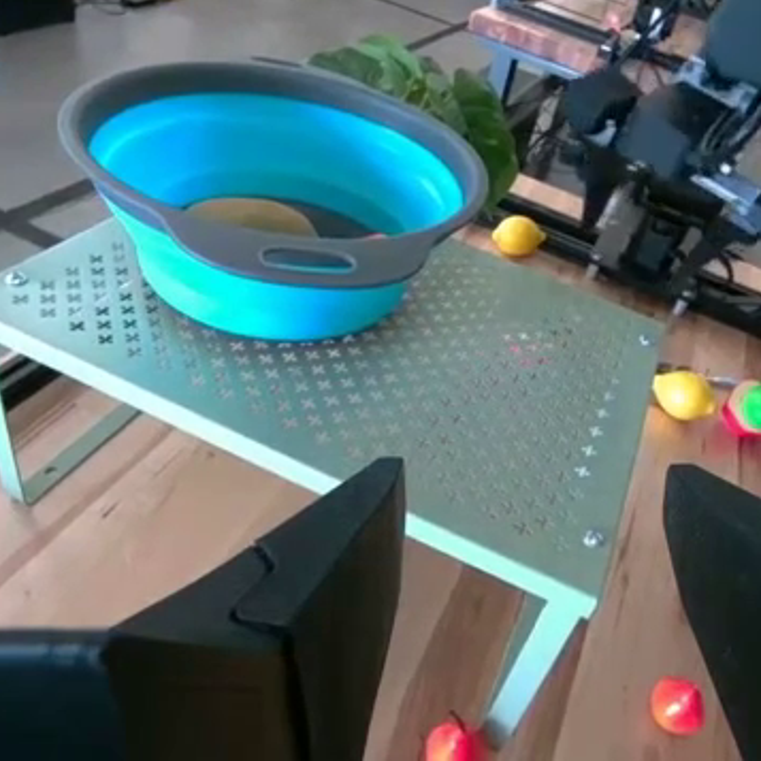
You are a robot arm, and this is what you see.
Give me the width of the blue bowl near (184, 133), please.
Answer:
Looks like 16.4 centimeters.
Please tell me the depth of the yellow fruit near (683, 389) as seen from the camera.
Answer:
60.7 centimeters.
